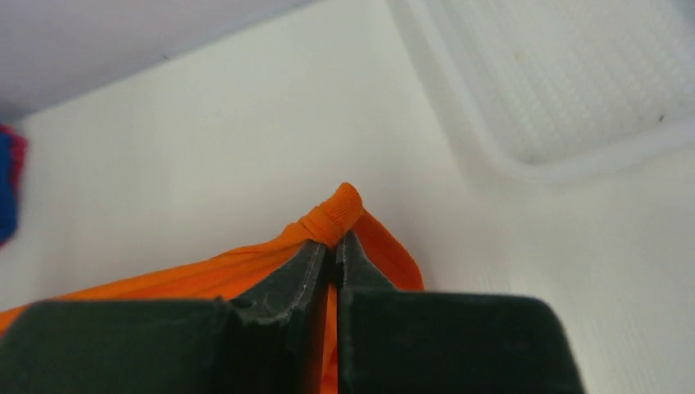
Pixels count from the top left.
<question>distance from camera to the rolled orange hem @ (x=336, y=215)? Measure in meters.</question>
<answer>0.142</answer>
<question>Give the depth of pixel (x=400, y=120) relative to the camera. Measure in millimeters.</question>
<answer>382</answer>
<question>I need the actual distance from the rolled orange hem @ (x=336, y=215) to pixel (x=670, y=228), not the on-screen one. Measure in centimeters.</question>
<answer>30.5</answer>
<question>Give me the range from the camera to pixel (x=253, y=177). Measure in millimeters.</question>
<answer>418</answer>
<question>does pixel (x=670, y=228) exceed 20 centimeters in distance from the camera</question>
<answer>Yep</answer>
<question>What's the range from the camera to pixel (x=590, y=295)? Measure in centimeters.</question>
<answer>28.7</answer>
